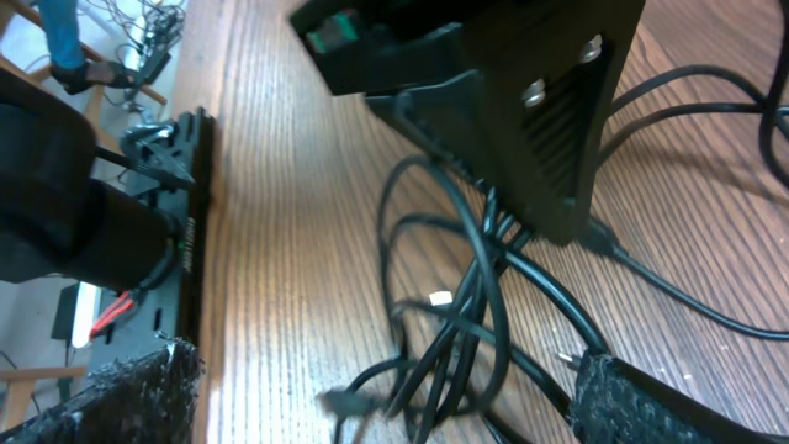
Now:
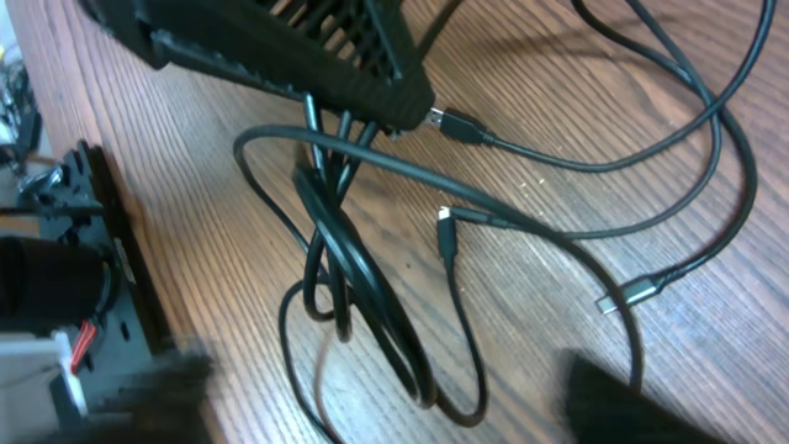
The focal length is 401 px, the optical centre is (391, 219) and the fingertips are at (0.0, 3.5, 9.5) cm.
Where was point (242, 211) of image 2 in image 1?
[323, 246]
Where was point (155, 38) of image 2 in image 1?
[389, 98]
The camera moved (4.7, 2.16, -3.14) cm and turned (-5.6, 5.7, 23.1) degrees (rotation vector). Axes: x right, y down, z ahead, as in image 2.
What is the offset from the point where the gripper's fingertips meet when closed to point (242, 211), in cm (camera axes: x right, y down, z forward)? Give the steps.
Match in image 1: (323, 246)
Lens distortion: small
Corrected for the turn = (323, 246) rotated by (5.6, -5.7, -23.1) degrees = (291, 241)
Parallax in x = 291 - 242 = 49 px
Pixels from centre = 291 - 391 = -100 px
Depth = (focal length * move right - pixels from centre * move ahead) / parallax = (401 * 4.7 - (-100) * (-3.14)) / 49 = (1884.7 - 314) / 49 = 1570.7 / 49 = 32.1 cm
Right of the camera = (x - centre x) * depth / focal length = (242 - 391) * 32.1 / 401 = -11.9 cm
Down from the camera = (y - centre y) * depth / focal length = (211 - 219) * 32.1 / 401 = -0.6 cm
From the fingertips = (right, down, depth) - fingertips = (-11.9, -0.6, 32.1) - (0.0, 3.5, 9.5) = (-11.9, -4.1, 22.6) cm
Is that point where the fingertips would close? no
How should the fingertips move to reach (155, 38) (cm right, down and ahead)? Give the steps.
Match in image 1: (389, 98)
Lens distortion: small
Corrected for the turn = (389, 98) rotated by (5.6, -5.7, -23.1) degrees = (292, 72)
Parallax in x = 292 - 155 = 137 px
Pixels from centre = 292 - 391 = -99 px
Depth = (focal length * move right - pixels from centre * move ahead) / parallax = (401 * 4.7 - (-99) * (-3.14)) / 137 = (1884.7 - 310.86) / 137 = 1573.84 / 137 = 11.5 cm
Right of the camera = (x - centre x) * depth / focal length = (155 - 391) * 11.5 / 401 = -6.8 cm
Down from the camera = (y - centre y) * depth / focal length = (38 - 219) * 11.5 / 401 = -5.2 cm
From the fingertips = (right, down, depth) - fingertips = (-6.8, -5.2, 11.5) - (0.0, 3.5, 9.5) = (-6.8, -8.7, 2.0) cm
Is that point where the fingertips would close? no
